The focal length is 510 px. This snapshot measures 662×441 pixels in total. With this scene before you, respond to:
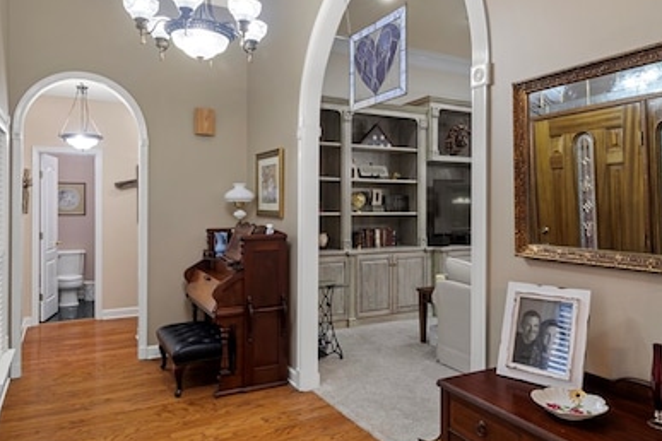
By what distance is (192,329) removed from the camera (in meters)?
4.27

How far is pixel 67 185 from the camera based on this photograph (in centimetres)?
798

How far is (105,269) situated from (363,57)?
4.70 meters

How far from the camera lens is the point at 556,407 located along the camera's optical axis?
1590 millimetres

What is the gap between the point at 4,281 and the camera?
3.94 meters

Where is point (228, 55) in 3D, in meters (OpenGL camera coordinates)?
(-1.00, 1.62, -4.91)

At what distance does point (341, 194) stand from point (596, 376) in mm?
4480

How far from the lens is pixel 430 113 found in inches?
253

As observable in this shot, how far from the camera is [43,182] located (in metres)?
6.63

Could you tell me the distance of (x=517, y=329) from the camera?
194cm

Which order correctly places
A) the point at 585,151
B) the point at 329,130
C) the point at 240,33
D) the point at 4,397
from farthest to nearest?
the point at 329,130 > the point at 4,397 > the point at 240,33 > the point at 585,151

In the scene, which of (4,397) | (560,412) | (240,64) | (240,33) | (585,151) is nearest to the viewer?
(560,412)

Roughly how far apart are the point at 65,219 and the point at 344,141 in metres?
4.75

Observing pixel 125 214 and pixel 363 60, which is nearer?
pixel 363 60

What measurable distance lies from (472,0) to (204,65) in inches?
125

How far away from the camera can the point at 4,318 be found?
156 inches

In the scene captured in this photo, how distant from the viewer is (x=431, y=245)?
22.0 feet

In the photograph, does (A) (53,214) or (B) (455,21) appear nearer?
(B) (455,21)

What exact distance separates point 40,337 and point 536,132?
5510 millimetres

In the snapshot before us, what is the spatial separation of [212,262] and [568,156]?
352cm

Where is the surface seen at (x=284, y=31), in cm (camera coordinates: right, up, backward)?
(-39, 163, -429)

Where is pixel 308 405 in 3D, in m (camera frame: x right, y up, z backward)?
(-0.15, -1.32, -3.72)
